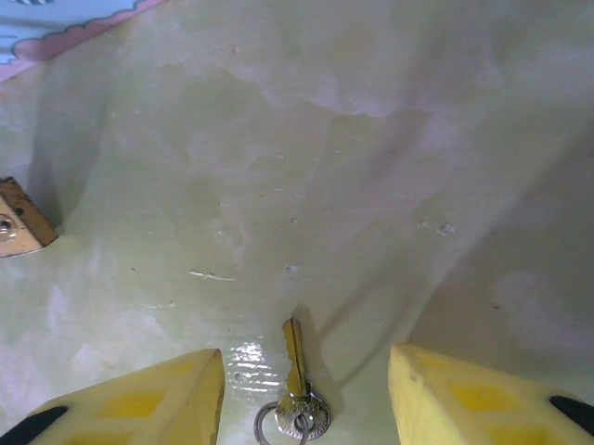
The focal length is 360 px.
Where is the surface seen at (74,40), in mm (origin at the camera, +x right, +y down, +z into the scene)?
(-78, -64, 125)

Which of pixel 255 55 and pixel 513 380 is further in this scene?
pixel 255 55

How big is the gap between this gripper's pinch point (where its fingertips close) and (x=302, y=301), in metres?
0.017

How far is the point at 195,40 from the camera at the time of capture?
11.0 centimetres

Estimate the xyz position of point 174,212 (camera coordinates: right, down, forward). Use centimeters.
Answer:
(-4.0, -0.3, 11.6)

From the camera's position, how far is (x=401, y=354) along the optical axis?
0.083 metres

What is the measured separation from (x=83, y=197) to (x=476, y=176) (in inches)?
5.06

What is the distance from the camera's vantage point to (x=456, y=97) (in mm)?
86

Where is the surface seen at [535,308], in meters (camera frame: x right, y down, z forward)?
(0.054, 0.020, 0.082)

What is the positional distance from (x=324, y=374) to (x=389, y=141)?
0.066m

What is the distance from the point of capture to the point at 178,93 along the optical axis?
11.3 cm

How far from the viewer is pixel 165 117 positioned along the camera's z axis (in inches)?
4.54

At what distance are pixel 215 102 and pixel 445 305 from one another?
3.38 inches

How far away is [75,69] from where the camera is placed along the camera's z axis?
0.128m

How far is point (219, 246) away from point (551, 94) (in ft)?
0.307

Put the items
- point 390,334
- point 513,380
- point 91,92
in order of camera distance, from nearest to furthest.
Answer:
point 513,380 < point 390,334 < point 91,92

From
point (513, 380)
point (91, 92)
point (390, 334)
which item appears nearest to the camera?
point (513, 380)

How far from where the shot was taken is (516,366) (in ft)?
0.277

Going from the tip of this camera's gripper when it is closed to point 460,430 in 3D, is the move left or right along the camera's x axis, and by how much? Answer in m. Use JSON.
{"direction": "right", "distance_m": 0.023}

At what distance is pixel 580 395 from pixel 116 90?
0.156m

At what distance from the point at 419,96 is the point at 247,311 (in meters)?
0.076

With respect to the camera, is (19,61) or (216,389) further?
(19,61)

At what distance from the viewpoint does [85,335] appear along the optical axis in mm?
133

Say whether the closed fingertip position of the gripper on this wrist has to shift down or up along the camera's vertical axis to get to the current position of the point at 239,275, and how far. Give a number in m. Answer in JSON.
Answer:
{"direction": "up", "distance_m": 0.021}

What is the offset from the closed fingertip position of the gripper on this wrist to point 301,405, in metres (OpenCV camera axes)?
(-0.001, 0.016, 0.010)

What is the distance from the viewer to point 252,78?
104 millimetres

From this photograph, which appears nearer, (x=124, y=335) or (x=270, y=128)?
(x=270, y=128)
